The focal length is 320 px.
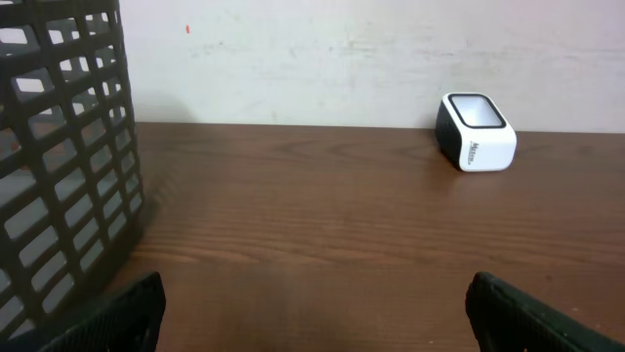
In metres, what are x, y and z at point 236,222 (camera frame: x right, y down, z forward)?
(-0.091, 0.053, 0.369)

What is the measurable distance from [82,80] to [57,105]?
0.098 feet

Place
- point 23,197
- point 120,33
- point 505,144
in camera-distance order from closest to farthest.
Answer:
point 23,197 < point 120,33 < point 505,144

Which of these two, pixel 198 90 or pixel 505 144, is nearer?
pixel 505 144

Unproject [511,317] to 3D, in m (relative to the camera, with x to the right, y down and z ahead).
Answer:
(0.047, 0.033, 0.075)

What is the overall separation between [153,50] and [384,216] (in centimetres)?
47.4

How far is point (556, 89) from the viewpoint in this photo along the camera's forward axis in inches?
22.79

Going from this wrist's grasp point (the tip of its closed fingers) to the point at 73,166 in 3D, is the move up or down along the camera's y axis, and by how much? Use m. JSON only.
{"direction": "up", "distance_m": 0.041}

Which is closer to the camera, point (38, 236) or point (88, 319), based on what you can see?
point (88, 319)

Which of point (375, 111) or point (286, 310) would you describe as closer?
point (286, 310)

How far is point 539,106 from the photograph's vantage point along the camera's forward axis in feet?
1.954

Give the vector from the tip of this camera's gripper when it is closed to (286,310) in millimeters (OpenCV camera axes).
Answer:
(-24, 81, 178)

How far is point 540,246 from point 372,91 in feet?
1.179

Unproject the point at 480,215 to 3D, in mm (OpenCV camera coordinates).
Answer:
(207, 48, 393)

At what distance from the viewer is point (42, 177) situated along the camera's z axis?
19.1cm

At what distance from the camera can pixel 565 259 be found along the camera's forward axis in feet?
1.095

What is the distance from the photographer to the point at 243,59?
54.9 cm

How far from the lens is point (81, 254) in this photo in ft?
0.771

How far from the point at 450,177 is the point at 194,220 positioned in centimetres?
35.9

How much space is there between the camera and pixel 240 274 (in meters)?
0.306

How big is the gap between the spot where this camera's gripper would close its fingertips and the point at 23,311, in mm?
201

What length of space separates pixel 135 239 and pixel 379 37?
468mm

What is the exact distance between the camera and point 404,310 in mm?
277

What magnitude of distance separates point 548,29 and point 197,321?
66.7cm

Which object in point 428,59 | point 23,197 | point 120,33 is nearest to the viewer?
point 23,197

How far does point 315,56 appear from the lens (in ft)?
1.796

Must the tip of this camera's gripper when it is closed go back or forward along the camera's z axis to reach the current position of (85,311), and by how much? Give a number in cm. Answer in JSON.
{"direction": "back", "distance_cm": 2.7}
